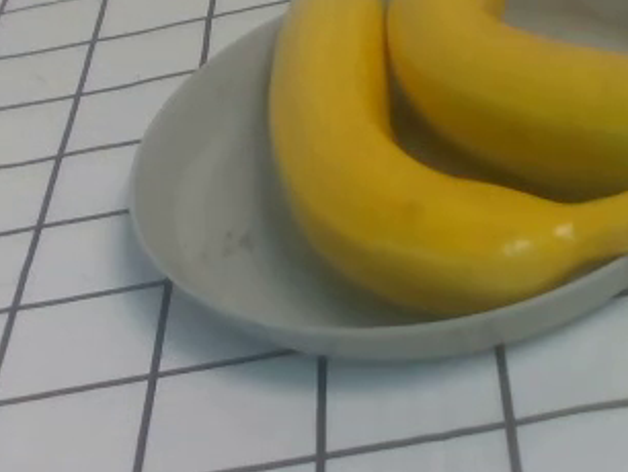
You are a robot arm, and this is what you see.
the depth at the spot at pixel (66, 280)?
395 mm
Between the spot at pixel (138, 128) and the spot at pixel (450, 284), which is nearer the lens?
the spot at pixel (450, 284)
does the camera sit more than 700 mm from the spot at pixel (226, 300)
no
Depth to the spot at pixel (126, 191), please.
422 mm
